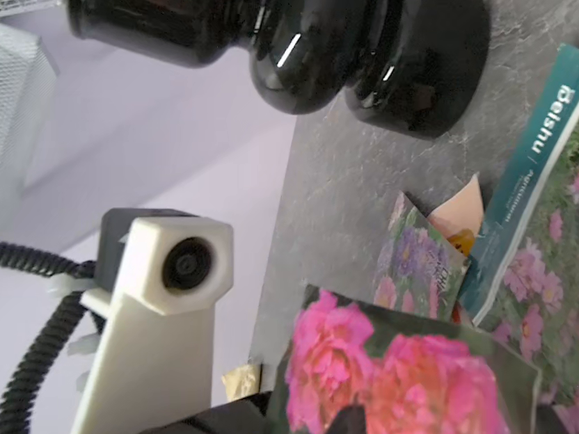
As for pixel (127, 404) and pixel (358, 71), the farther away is pixel (358, 71).
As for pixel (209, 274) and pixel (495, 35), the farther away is pixel (495, 35).
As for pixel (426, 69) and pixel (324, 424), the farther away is pixel (426, 69).
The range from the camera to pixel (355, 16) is 8.5 in.
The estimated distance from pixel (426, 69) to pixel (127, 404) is 6.9 in.
